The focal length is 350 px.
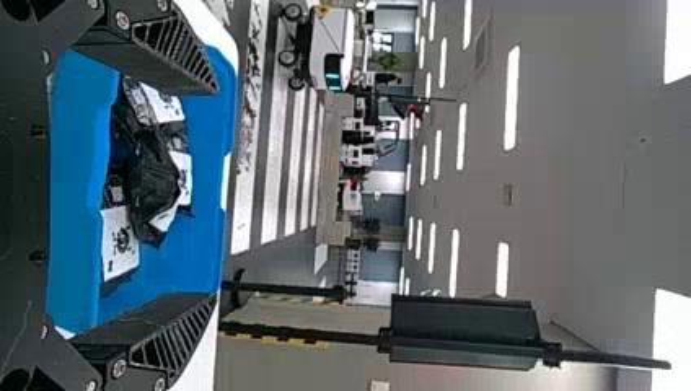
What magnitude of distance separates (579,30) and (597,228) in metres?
1.800

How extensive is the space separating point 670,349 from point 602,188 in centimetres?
114.3

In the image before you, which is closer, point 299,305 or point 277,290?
point 277,290

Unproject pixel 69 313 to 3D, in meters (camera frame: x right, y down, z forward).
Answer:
(-0.206, 0.089, 0.260)

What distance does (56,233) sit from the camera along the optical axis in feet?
0.850

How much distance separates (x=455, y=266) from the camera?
247.60 inches

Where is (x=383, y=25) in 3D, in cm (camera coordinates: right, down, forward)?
(112.3, -502.0, 1041.4)

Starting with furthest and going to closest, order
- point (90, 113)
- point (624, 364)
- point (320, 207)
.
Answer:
point (320, 207)
point (624, 364)
point (90, 113)

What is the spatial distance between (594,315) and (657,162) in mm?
1185

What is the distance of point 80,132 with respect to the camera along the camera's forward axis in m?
0.264

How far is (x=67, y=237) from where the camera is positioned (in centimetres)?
26.0

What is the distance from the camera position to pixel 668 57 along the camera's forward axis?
212.0 centimetres

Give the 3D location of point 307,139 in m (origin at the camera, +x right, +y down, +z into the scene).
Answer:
(-0.575, -0.819, 5.255)

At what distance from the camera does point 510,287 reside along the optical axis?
4.037 m

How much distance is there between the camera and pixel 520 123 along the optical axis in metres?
4.155

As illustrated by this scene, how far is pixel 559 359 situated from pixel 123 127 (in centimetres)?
192.2

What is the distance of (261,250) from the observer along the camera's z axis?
344.7 centimetres

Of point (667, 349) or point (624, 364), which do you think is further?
point (667, 349)

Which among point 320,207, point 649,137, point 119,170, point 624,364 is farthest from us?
point 320,207

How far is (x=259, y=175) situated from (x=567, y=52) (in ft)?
10.079

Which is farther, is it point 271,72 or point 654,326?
point 271,72

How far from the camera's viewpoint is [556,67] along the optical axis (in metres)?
3.453

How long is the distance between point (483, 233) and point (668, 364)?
11.770ft
